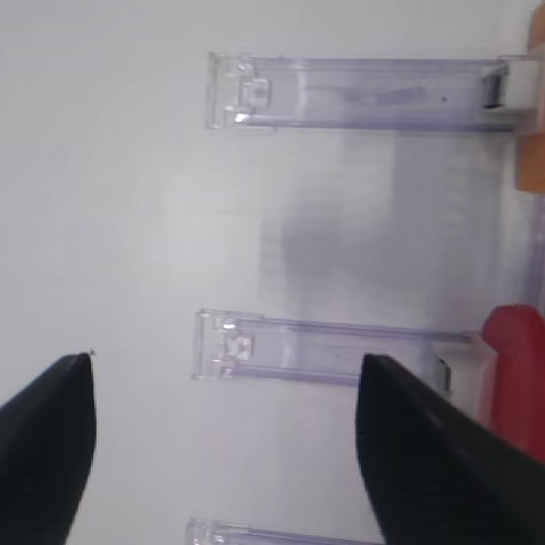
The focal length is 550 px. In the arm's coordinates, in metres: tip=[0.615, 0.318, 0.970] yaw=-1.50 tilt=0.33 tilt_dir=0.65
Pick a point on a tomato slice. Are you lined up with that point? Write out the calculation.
Tomato slice: at (521, 380)
Going straight down, the gripper lands at: (282, 267)
Error right in the picture ≈ 0.101 m
Error up in the picture ≈ -0.036 m
Picture right, in the arm's axes = (cos(yaw), sin(yaw)) = (cos(-1.50), sin(-1.50)) = (0.071, -0.997)
Picture up, in the arm's axes = (-sin(yaw), cos(yaw)) = (0.997, 0.071)
Move = error right × picture right + error up × picture up = 0.101 × (0.071, -0.997) + (-0.036) × (0.997, 0.071) = (-0.029, -0.103) m
Target = tip + move = (0.615, 0.318) + (-0.029, -0.103) = (0.586, 0.215) m
Distance to move = √((-0.029)² + (-0.103)²) = 0.107 m
Lined up (within 0.02 m)? 0.107 ≥ 0.02, so no
